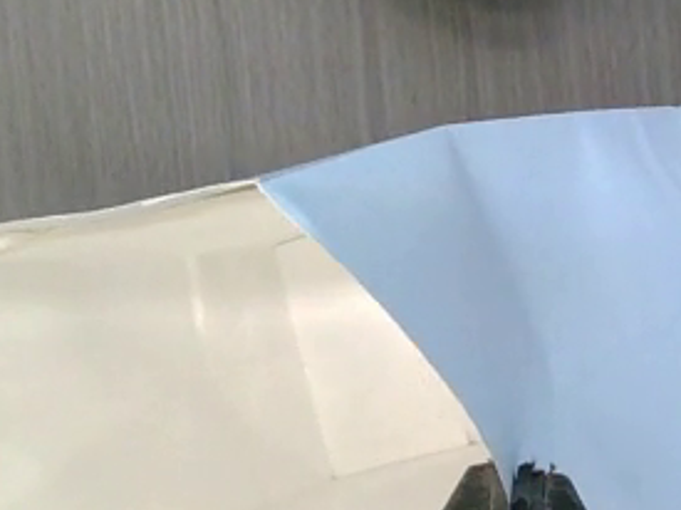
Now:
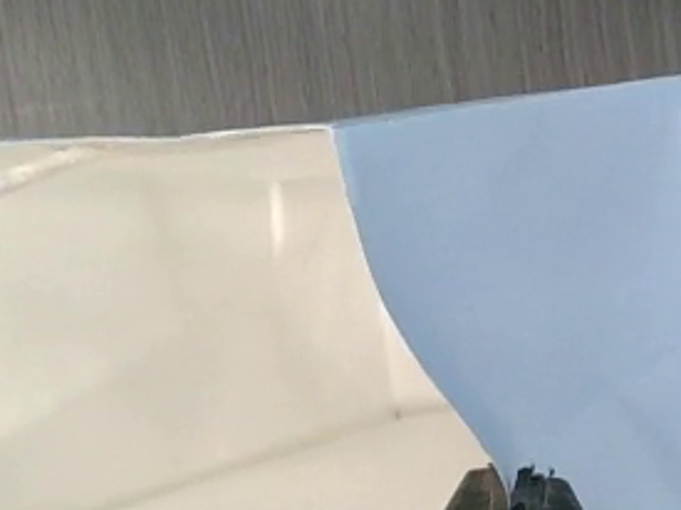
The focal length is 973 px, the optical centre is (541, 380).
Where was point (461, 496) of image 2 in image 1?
on the gripper
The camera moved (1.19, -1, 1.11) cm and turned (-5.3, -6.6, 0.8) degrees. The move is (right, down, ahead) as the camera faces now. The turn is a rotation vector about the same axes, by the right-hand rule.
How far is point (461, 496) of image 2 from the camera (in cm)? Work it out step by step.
Match in image 1: it moves with the camera, so can't triangulate
Estimated depth: about 13.0 cm
